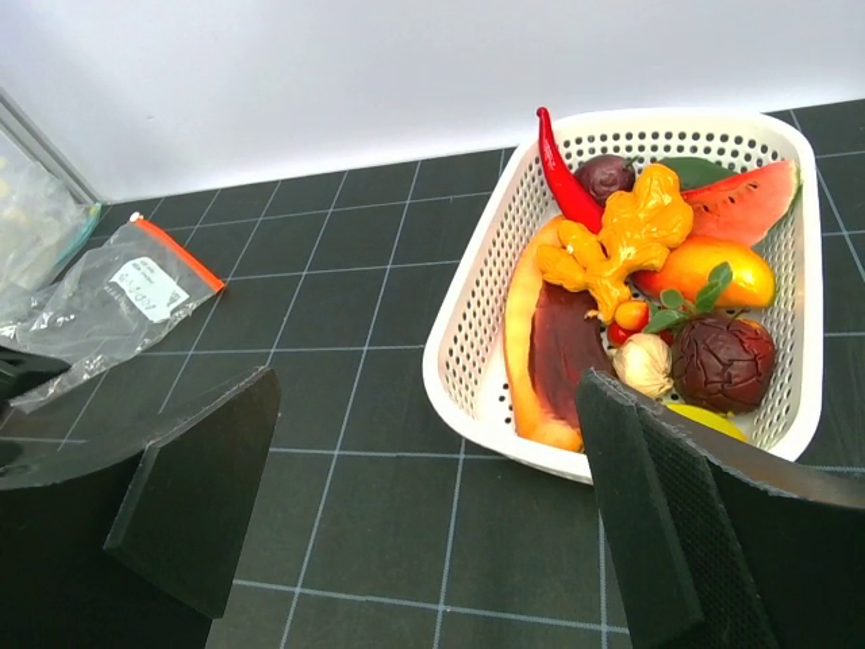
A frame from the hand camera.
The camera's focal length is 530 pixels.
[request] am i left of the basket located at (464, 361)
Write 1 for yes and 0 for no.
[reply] 1
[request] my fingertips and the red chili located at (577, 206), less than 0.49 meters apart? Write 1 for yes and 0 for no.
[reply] 1
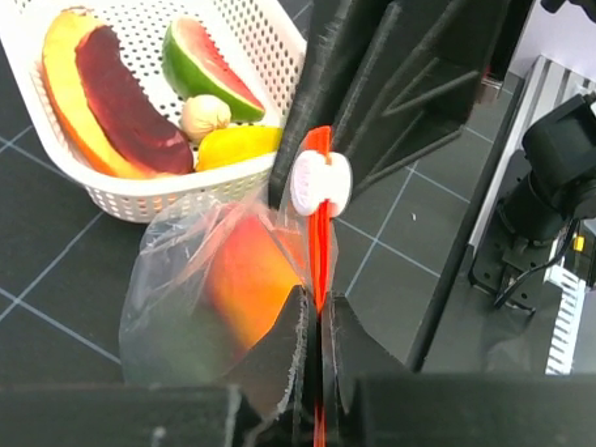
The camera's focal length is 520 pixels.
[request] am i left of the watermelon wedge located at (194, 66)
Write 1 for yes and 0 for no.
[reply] 0
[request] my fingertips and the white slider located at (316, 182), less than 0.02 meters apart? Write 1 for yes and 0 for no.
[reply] 0
